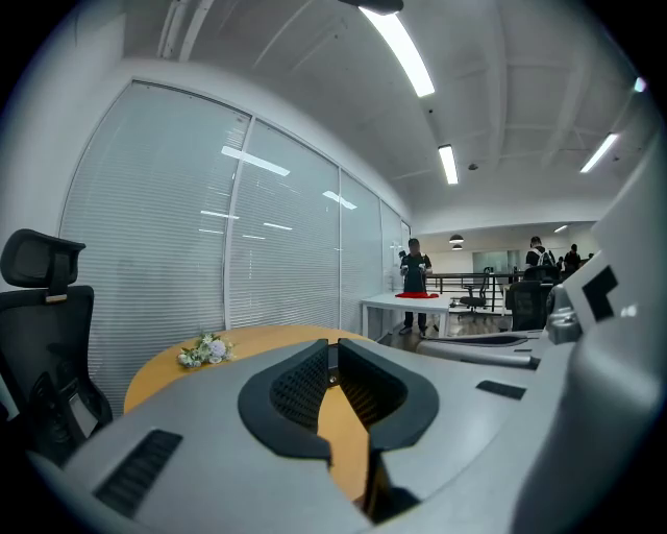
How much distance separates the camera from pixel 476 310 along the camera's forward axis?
2777mm

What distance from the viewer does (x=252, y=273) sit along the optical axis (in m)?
0.96

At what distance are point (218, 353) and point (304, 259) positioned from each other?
0.93m

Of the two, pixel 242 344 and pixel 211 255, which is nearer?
pixel 242 344

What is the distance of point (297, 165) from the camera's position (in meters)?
1.24

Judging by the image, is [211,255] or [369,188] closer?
[211,255]

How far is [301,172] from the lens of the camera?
127.0cm

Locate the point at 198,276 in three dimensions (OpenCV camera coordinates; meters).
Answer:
(-0.746, 0.063, 0.721)

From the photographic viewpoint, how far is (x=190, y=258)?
687 millimetres

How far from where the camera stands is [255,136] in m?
0.93

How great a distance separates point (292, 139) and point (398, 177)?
2.49m

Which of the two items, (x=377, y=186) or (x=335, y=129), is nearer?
(x=335, y=129)

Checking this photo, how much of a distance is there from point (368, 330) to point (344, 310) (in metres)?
0.62

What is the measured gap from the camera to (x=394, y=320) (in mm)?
2723

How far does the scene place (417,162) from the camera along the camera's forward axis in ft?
9.68

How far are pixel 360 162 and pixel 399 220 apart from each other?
1.60 m

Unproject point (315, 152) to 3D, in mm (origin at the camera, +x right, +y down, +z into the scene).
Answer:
(-179, -1147, 1399)

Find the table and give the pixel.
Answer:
(168,374)
